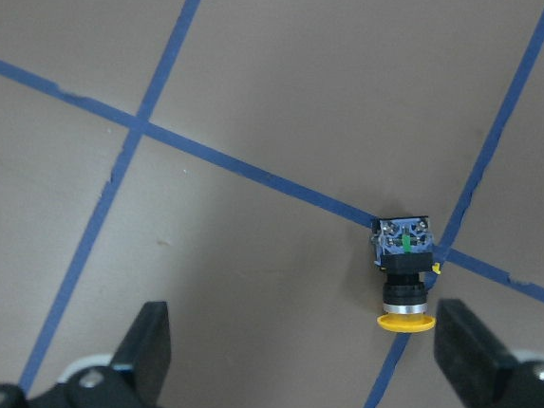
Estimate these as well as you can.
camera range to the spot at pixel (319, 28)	32.0 cm.
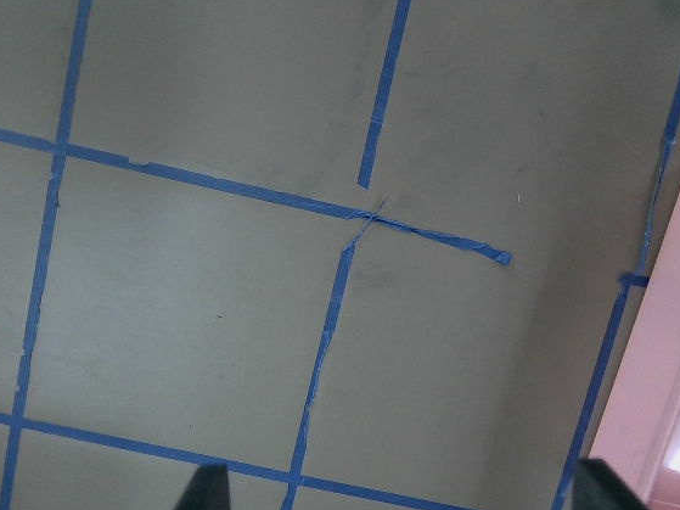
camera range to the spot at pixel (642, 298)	47.2 cm.
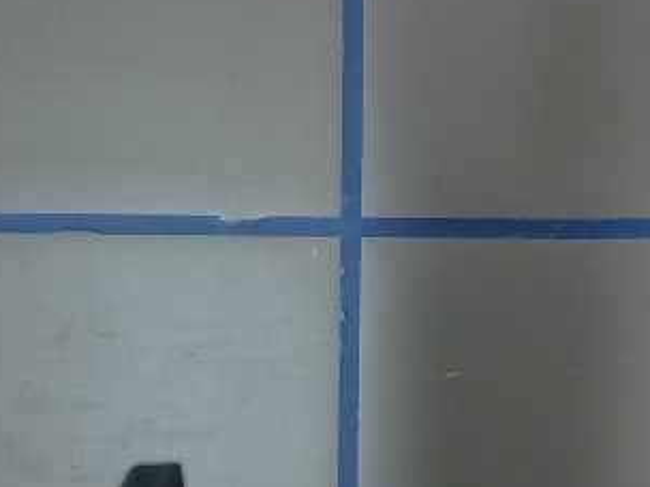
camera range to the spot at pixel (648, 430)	49.0 cm.
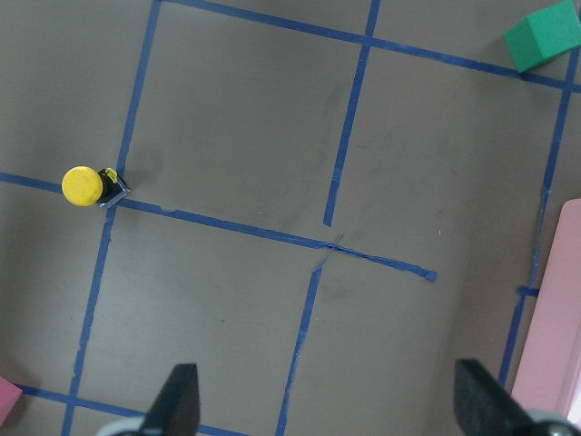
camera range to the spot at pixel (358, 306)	48.4 cm.
